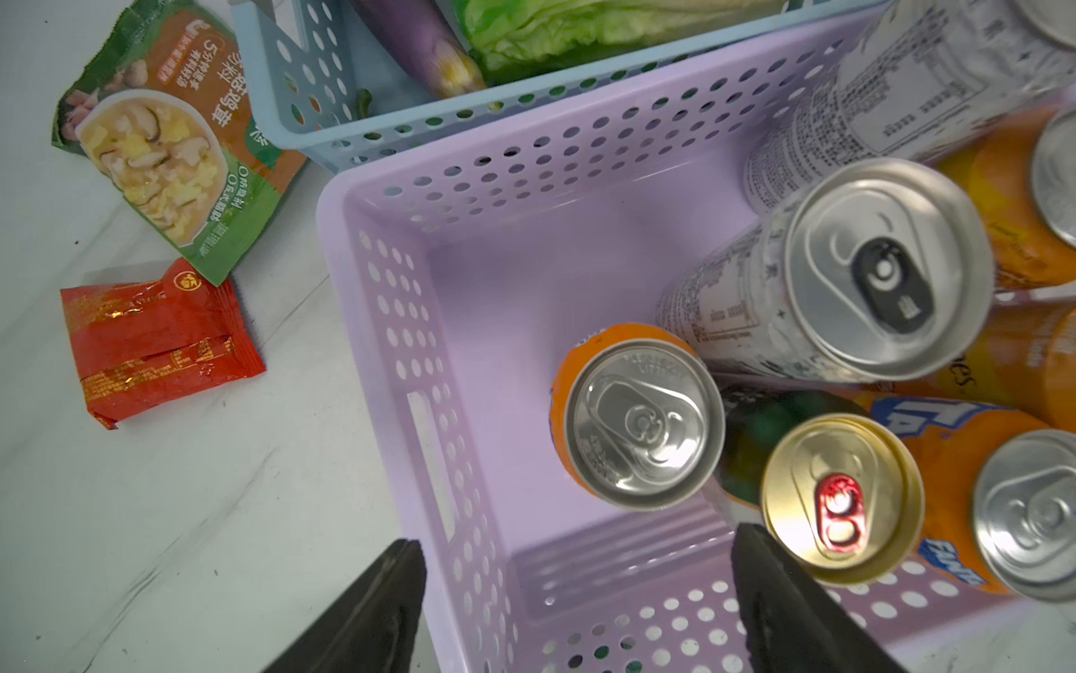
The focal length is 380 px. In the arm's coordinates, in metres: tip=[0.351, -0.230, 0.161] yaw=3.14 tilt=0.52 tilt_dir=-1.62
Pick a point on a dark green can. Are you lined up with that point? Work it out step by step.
Dark green can: at (842, 494)
Where the gripper would land: (545, 436)
Error right in the picture ~ 0.096 m
Error up in the picture ~ 0.003 m
Picture right, in the arm's axes = (cos(yaw), sin(yaw)) = (cos(3.14), sin(3.14)) = (-1.000, 0.002)
Picture up, in the arm's axes = (-sin(yaw), cos(yaw)) = (-0.002, -1.000)
Move = error right * picture right + error up * picture up = 0.096 * (-1.000, 0.002) + 0.003 * (-0.002, -1.000) = (-0.096, -0.003) m
New position = tip + move = (0.351, -0.230) + (-0.096, -0.003) = (0.255, -0.233) m
Distance to move = sqrt((-0.096)**2 + (-0.003)**2) = 0.096 m
Lined up (within 0.02 m)? 0.096 >= 0.02, so no
